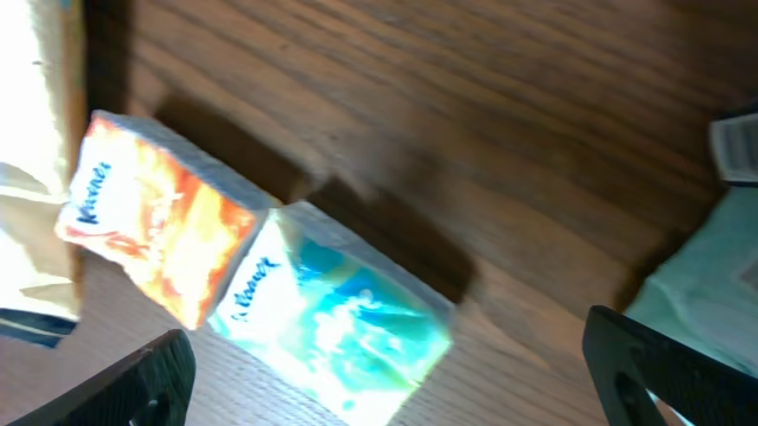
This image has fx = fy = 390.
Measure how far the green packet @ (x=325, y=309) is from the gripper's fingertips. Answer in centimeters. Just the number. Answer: 3.4
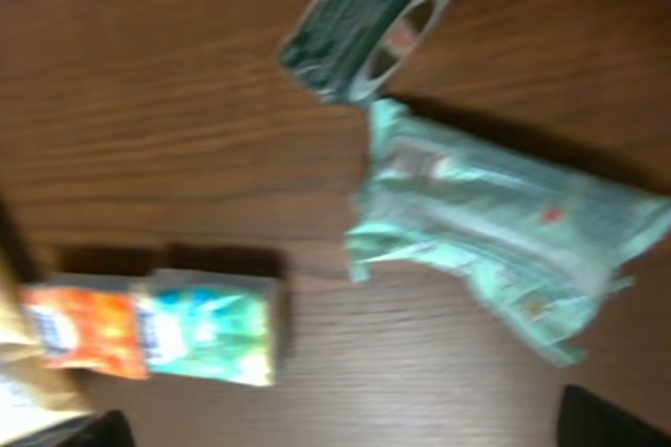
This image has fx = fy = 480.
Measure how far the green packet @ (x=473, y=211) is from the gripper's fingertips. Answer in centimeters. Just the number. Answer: 12.2
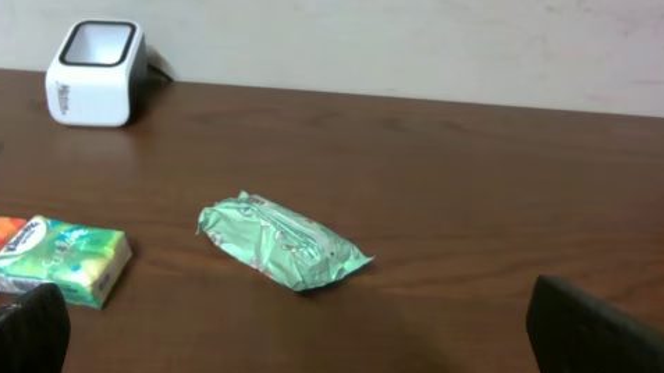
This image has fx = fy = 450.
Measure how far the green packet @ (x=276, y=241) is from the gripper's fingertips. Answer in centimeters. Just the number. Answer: 21.4
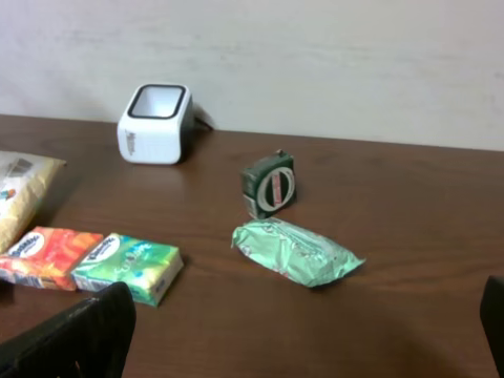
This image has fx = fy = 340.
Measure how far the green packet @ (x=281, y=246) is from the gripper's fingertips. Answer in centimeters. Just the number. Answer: 22.0
